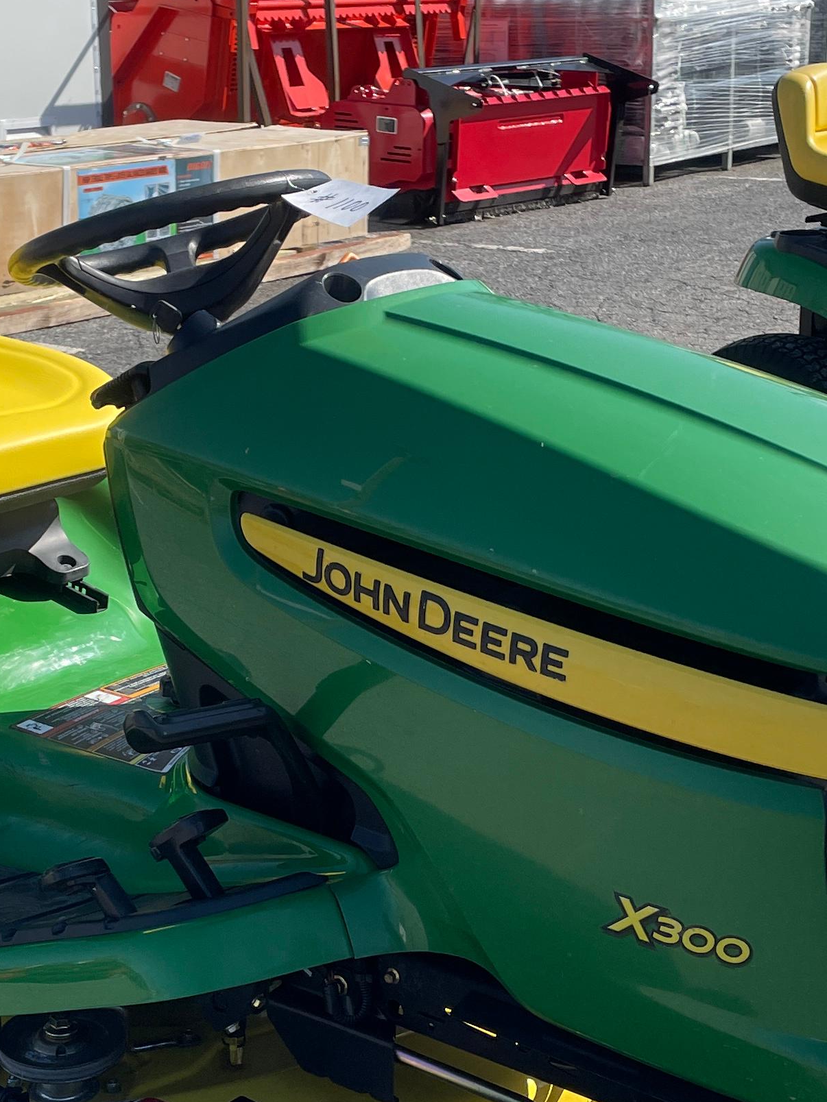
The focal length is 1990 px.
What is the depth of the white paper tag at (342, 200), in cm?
216.8
